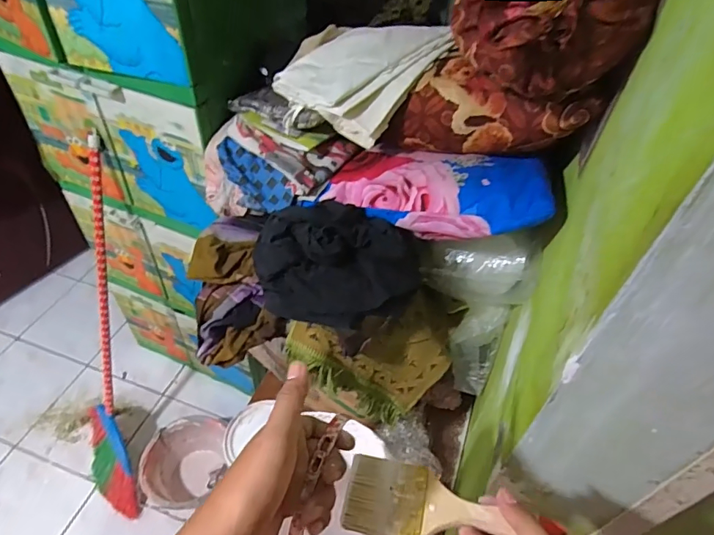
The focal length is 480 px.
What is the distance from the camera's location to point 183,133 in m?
0.916

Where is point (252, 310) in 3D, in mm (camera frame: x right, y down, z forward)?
(-186, 76, 851)

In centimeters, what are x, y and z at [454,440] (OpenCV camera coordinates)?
(22.4, 39.9, 110.7)

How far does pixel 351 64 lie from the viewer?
76.0cm

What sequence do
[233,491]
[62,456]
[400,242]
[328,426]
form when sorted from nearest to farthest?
[233,491] < [328,426] < [400,242] < [62,456]

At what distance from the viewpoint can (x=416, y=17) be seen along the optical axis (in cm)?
162.3

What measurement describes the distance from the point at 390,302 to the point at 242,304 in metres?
0.269

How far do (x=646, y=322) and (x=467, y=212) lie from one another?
0.379 m

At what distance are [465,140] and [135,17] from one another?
564mm

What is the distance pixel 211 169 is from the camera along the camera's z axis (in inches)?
35.21

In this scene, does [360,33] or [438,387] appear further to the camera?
[438,387]

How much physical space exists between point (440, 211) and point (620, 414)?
0.376 metres

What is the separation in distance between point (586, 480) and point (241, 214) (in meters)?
0.684

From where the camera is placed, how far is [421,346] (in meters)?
0.911

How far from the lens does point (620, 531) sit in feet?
1.993

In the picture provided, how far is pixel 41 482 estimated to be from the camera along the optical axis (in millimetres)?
1413

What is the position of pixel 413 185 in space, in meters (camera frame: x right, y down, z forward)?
(0.088, -0.128, 0.752)

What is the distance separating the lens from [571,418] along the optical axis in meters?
0.488

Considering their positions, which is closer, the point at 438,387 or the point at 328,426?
the point at 328,426

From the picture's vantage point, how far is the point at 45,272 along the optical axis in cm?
192.0

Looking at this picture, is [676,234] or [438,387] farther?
[438,387]

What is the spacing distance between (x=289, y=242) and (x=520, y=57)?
417 mm

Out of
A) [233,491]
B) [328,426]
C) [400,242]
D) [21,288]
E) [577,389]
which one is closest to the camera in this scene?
[233,491]
